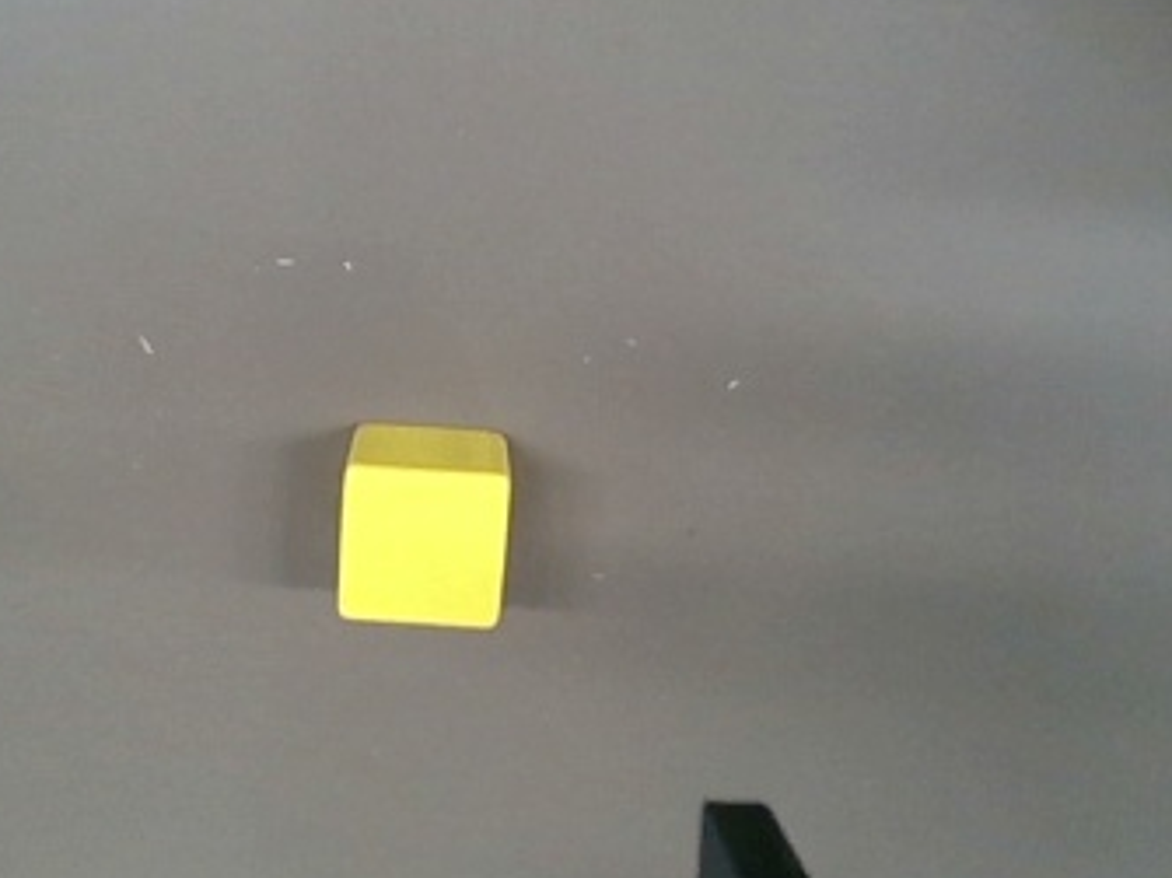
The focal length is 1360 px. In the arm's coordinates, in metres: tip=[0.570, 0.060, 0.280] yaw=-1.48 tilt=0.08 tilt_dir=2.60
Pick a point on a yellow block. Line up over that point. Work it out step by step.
Yellow block: at (421, 491)
Where the gripper would land: (404, 364)
Error right in the image ~ 0.006 m
Error up in the image ~ -0.029 m
Image right, in the arm's axes = (cos(yaw), sin(yaw)) = (cos(-1.48), sin(-1.48)) = (0.091, -0.996)
Image up, in the arm's axes = (-sin(yaw), cos(yaw)) = (0.996, 0.091)
Move = error right * image right + error up * image up = 0.006 * (0.091, -0.996) + (-0.029) * (0.996, 0.091) = (-0.028, -0.009) m
Goal = tip + move = (0.570, 0.060) + (-0.028, -0.009) = (0.542, 0.051) m
Length of the move = sqrt((-0.028)**2 + (-0.009)**2) = 0.029 m
Lined up before the move (within 0.02 m)? 0.029 >= 0.02, so no
